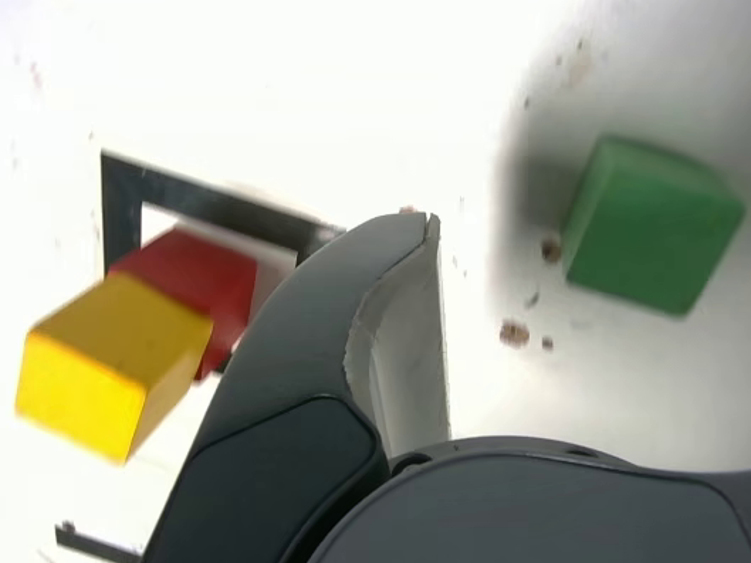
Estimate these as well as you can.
How wide do my fingers need to spread to hold the yellow cube at (111, 362)? I need it in mm.
Around 51 mm across.
Guess how far the red cube at (207, 277) is from the lens. I need it in mm.
About 215 mm.
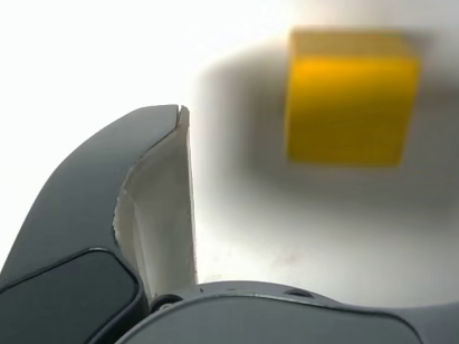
Guess how far the yellow cube is from the lens. I need it in mm.
About 145 mm.
